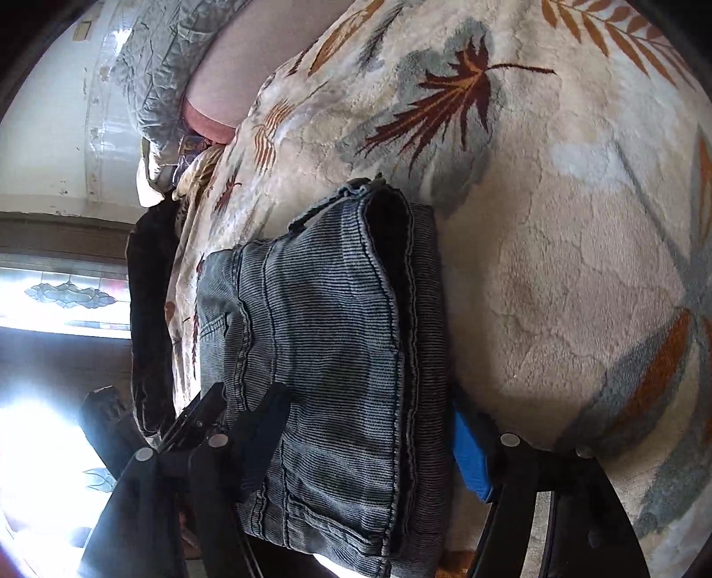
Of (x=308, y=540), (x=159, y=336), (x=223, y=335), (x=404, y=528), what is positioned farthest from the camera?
(x=159, y=336)

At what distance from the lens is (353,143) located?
0.165m

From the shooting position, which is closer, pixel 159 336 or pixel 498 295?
pixel 498 295

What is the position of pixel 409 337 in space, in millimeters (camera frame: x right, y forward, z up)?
(18, 99, -9)

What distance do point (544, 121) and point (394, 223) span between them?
0.288 feet

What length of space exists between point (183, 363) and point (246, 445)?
0.520m

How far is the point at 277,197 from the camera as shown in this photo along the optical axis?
0.237m

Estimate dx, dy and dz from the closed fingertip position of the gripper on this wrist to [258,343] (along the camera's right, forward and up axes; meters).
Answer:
(-0.059, 0.016, 0.020)

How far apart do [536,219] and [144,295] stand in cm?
81.5

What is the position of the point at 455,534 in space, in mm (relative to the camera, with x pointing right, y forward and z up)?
(44, 91, -104)

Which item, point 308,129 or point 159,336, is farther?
point 159,336

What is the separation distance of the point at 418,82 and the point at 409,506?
0.234 m

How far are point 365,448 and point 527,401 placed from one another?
65mm

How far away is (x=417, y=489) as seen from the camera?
0.305 ft

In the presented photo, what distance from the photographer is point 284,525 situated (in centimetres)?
11.8

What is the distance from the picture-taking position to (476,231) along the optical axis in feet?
0.336

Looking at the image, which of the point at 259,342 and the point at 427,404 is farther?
the point at 259,342

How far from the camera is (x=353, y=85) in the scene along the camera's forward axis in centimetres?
17.1

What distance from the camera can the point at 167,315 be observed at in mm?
558

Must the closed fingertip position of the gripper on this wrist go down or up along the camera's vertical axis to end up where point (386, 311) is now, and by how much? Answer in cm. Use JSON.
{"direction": "up", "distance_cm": 3.7}

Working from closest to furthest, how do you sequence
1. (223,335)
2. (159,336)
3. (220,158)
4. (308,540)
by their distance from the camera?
(308,540) < (223,335) < (220,158) < (159,336)

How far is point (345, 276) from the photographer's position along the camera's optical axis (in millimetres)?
104

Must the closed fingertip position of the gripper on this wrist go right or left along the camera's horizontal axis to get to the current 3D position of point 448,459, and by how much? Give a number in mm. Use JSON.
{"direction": "right", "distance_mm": 35}

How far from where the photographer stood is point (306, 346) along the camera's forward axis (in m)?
0.120

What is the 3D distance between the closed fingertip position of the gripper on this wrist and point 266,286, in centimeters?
7.0

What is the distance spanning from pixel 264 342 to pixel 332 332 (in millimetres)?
49

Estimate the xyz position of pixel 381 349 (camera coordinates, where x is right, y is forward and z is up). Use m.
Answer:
(0.008, 0.101, -0.013)
